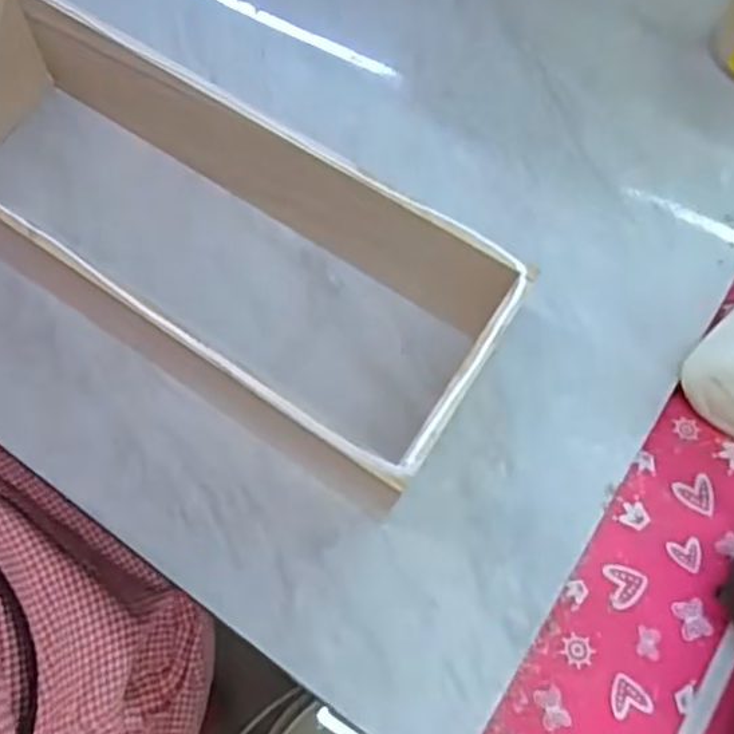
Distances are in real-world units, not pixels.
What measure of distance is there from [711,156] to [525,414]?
23.1 cm

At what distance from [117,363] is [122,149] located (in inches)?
5.87

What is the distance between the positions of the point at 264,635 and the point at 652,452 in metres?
0.232

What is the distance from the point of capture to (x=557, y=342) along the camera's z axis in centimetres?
44.2

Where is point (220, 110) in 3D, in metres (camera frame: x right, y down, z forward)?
(-0.077, -0.136, 0.391)

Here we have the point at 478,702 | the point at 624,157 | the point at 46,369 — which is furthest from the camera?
the point at 624,157

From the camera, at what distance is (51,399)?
1.375 feet

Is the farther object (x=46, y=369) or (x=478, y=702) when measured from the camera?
(x=46, y=369)

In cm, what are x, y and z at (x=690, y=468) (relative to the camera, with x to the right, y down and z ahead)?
(17.6, 5.5, 44.5)

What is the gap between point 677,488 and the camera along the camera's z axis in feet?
1.440

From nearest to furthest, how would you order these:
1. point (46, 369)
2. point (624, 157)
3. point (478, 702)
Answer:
point (478, 702) < point (46, 369) < point (624, 157)

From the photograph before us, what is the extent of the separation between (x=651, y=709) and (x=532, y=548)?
0.091m

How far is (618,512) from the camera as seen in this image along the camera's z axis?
429 mm

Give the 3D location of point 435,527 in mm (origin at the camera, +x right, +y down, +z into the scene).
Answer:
(35, 83, 408)

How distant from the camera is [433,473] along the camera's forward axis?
1.367 feet

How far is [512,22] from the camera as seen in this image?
518 mm

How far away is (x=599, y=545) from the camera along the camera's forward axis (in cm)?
42.1

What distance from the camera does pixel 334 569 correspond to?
0.398 m

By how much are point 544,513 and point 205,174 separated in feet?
0.916

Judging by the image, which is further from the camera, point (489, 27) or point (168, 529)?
point (489, 27)

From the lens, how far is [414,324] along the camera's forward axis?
1.440ft

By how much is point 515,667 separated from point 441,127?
0.322m

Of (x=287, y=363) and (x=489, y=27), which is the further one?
(x=489, y=27)
